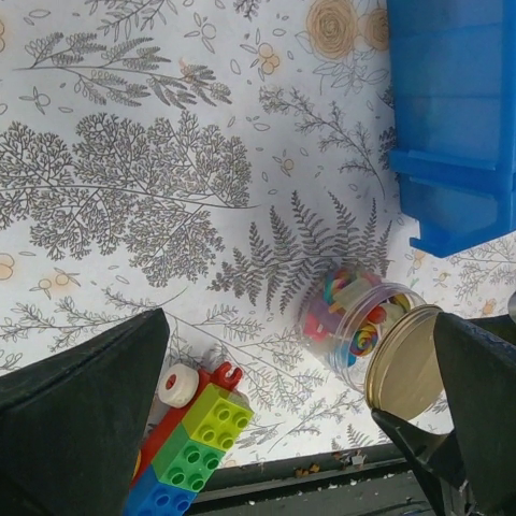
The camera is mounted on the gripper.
the lid depth along approach from the fingertips (mm) = 51
the blue bin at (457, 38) distance from lens (mm) = 272
gripper lateral delta to the lid (mm; use signs: + is left) = -67
side offset from the jaws to the blue bin (mm; use signs: + is left) = -93
